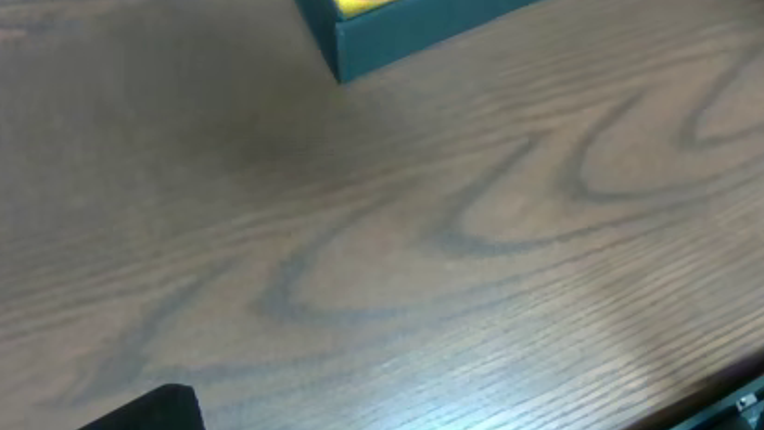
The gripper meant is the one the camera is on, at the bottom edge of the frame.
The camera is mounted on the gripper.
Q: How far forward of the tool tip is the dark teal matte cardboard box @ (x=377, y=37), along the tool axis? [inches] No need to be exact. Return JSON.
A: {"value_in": 12}
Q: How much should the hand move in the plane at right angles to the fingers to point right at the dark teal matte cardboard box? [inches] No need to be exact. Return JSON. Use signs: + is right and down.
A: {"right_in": -2, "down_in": 0}
